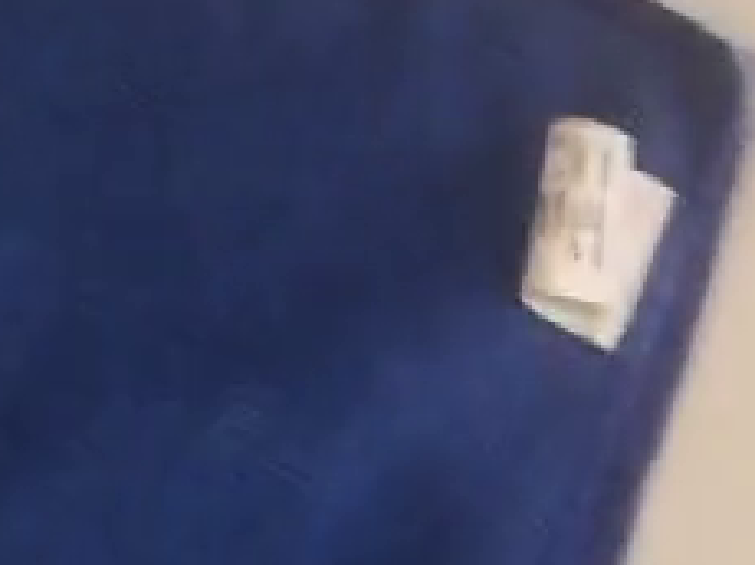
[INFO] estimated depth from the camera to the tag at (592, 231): 23 cm
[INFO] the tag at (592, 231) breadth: 2 cm
